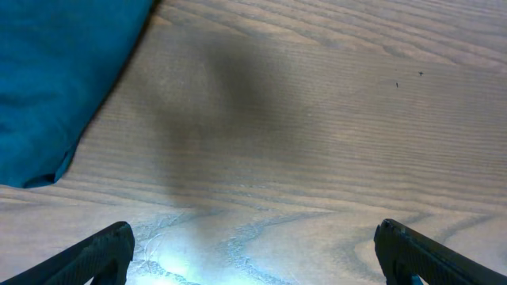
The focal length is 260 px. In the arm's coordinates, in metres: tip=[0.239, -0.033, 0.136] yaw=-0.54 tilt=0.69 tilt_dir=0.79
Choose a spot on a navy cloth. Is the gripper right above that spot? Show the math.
Navy cloth: pixel (67, 38)
Where the gripper would land: (223, 212)
Offset right in the picture ≈ -0.131 m
Offset up in the picture ≈ 0.136 m
Picture right, in the arm's axes = (cos(yaw), sin(yaw)) = (cos(-0.54), sin(-0.54)) = (0.858, -0.514)
Picture up, in the arm's axes = (-sin(yaw), cos(yaw)) = (0.514, 0.858)
Move = offset right × picture right + offset up × picture up = -0.131 × (0.858, -0.514) + 0.136 × (0.514, 0.858) = (-0.042, 0.184) m
Goal = tip + move = (0.239, -0.033) + (-0.042, 0.184) = (0.197, 0.151) m
Length of the move = √((-0.042)² + 0.184²) = 0.189 m
Lined up (within 0.02 m)? 0.189 ≥ 0.02, so no
